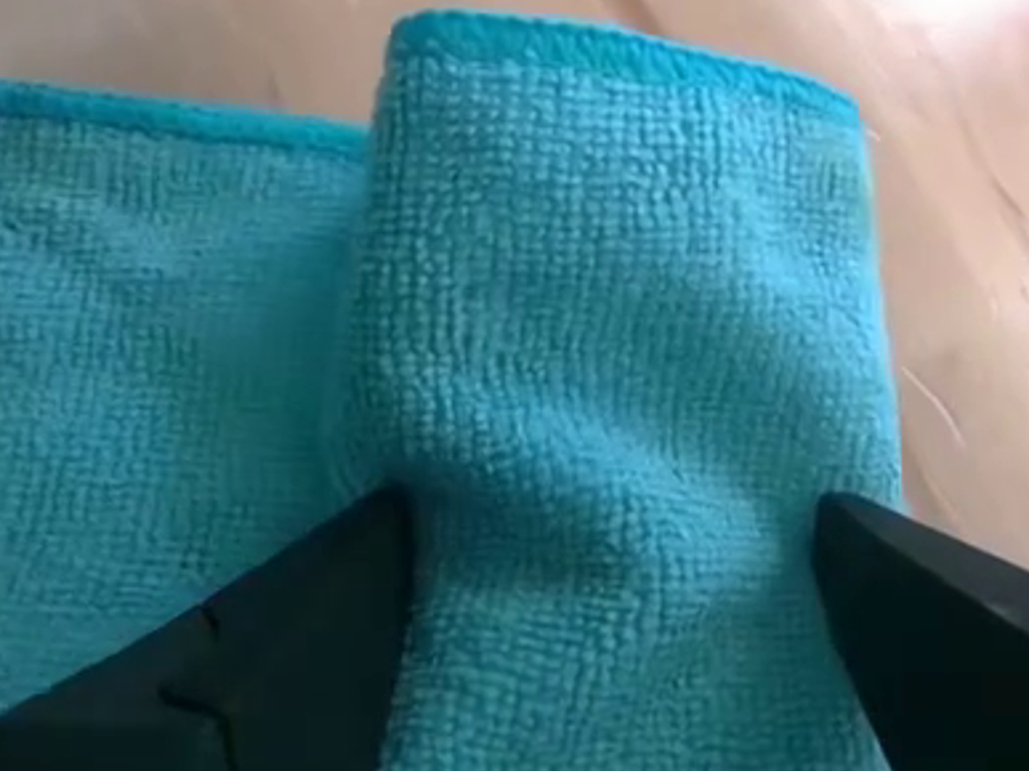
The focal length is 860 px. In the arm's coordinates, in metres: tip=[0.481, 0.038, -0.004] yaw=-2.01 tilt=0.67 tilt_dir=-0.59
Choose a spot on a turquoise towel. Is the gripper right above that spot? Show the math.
Turquoise towel: at (110, 323)
Where the gripper would land: (644, 535)
Gap right in the image ~ -0.070 m
Gap up in the image ~ 0.026 m
Image right, in the arm's axes = (cos(yaw), sin(yaw)) = (cos(-2.01), sin(-2.01)) = (-0.425, -0.905)
Image up, in the arm's axes = (-sin(yaw), cos(yaw)) = (0.905, -0.425)
Move = gap right * image right + gap up * image up = -0.070 * (-0.425, -0.905) + 0.026 * (0.905, -0.425) = (0.053, 0.052) m
New position = tip + move = (0.481, 0.038) + (0.053, 0.052) = (0.534, 0.090) m
Distance to move = sqrt(0.053**2 + 0.052**2) = 0.074 m
Lined up (within 0.02 m)? 0.074 >= 0.02, so no
